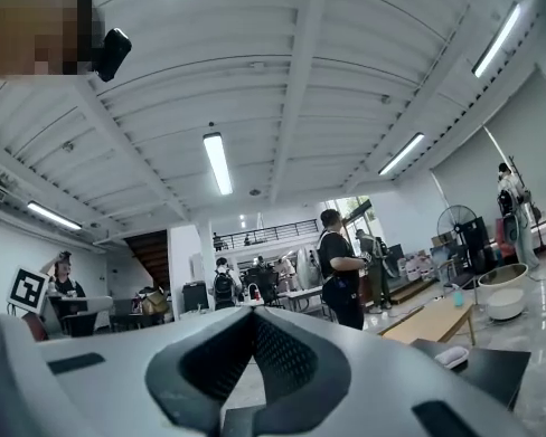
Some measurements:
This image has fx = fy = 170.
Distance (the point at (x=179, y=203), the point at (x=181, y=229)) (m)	1.29
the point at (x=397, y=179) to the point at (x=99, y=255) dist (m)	8.91
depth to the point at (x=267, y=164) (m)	2.69
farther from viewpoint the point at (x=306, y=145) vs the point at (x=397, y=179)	point at (x=397, y=179)
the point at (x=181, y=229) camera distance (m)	3.98
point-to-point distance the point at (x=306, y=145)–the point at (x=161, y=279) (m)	5.09
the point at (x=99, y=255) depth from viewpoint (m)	3.41
